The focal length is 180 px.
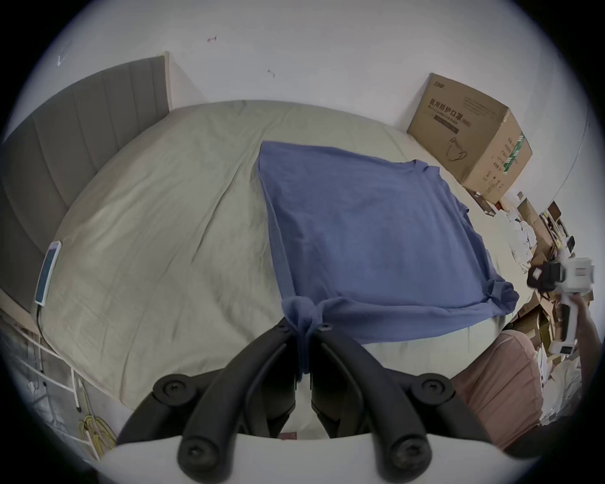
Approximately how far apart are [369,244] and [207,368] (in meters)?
0.271

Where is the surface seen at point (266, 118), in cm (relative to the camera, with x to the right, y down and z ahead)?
(-13.4, -45.0, 54.3)

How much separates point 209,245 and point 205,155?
26.4 centimetres

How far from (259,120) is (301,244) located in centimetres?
54.2

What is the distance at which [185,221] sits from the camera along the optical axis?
238mm

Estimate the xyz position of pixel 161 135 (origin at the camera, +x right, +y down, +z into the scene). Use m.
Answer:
(-0.498, -0.377, 0.423)

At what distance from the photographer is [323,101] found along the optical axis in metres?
0.811

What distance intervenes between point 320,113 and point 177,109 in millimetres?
802

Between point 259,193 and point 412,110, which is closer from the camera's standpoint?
point 259,193

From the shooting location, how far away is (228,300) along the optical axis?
0.188 m

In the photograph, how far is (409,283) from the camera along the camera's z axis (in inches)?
9.44

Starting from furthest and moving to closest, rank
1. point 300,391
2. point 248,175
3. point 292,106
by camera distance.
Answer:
point 292,106, point 248,175, point 300,391

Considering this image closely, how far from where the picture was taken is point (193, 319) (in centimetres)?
16.6

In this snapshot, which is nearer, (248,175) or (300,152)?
(248,175)

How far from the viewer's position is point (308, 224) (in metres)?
0.263

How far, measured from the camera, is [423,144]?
828mm

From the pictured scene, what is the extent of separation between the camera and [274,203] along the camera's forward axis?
0.917 feet

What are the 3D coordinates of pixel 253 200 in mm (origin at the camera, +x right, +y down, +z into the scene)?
(-82, -70, 283)

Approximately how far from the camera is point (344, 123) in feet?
2.188

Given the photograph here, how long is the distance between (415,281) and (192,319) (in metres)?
0.313

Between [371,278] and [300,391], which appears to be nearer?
[300,391]

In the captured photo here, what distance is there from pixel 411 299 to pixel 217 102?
3.799 ft

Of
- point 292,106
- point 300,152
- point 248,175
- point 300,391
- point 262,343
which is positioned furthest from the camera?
point 292,106
